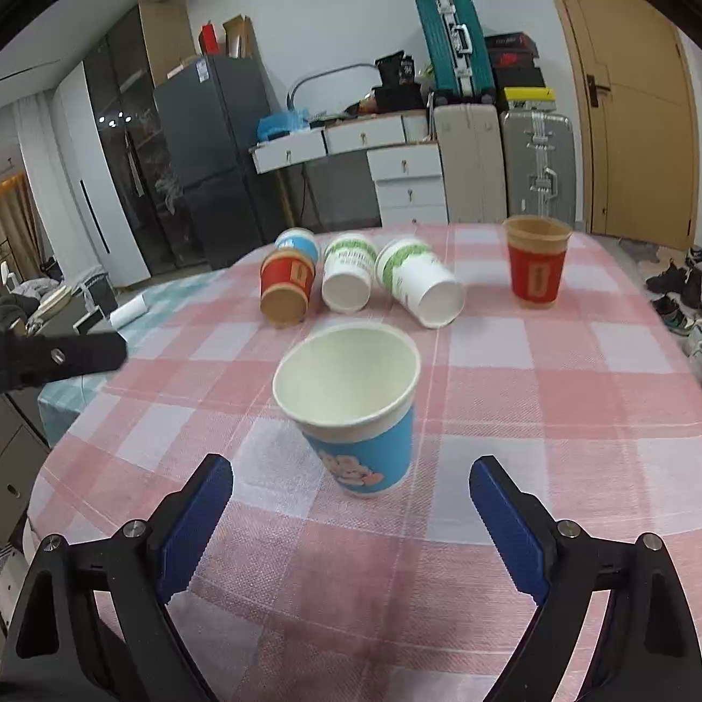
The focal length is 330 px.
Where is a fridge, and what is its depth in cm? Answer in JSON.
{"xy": [211, 106], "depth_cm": 129.1}
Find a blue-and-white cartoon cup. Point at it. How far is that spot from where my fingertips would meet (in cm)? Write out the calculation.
Where the fingertips would meet: at (352, 464), depth ≈ 12.9 cm
Blue-and-white cartoon cup: at (346, 383), depth ≈ 20.0 cm
Ahead = object depth - fingertip depth = 20.0 - 12.9 = 7.1 cm
Right of the fingertips ≈ -0.3 cm
Down from the fingertips ≈ -3.0 cm
Distance = √(ahead² + right² + down²) = √(7.1² + (-0.3)² + (-3.0)²) = 7.7 cm
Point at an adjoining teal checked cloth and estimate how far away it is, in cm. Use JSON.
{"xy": [64, 400], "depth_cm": 58.1}
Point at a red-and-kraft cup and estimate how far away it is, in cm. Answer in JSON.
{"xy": [535, 240], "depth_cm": 25.9}
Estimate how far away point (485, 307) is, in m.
0.33
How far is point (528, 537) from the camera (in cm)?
6.7
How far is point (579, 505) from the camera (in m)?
0.15
